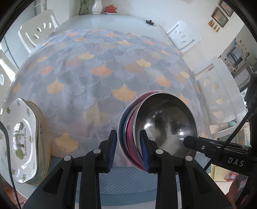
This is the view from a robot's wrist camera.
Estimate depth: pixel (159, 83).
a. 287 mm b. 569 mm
a
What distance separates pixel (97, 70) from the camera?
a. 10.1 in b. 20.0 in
a
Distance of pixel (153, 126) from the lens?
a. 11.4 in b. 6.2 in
b
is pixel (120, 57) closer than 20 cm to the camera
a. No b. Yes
a
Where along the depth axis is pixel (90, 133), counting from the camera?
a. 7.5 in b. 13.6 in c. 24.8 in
a
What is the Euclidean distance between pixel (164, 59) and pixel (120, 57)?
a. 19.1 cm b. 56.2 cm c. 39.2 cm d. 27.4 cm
a
